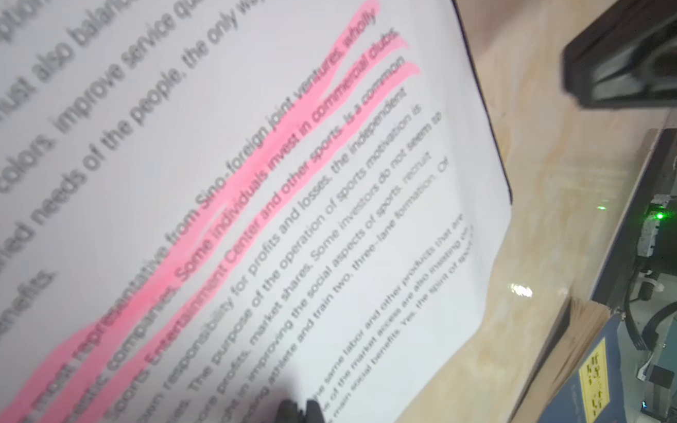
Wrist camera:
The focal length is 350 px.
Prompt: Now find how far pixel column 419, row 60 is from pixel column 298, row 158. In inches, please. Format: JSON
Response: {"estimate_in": 1.8}

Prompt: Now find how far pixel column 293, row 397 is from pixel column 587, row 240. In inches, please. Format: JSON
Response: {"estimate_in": 10.2}

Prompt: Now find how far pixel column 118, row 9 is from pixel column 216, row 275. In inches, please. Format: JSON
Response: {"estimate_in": 1.8}

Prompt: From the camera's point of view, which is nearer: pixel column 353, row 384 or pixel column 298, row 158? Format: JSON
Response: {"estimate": "pixel column 298, row 158"}

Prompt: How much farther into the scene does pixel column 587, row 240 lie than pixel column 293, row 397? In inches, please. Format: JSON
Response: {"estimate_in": 7.0}

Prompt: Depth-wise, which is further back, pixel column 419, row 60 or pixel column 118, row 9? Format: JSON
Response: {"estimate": "pixel column 419, row 60"}

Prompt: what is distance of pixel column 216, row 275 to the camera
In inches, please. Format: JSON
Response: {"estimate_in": 2.7}

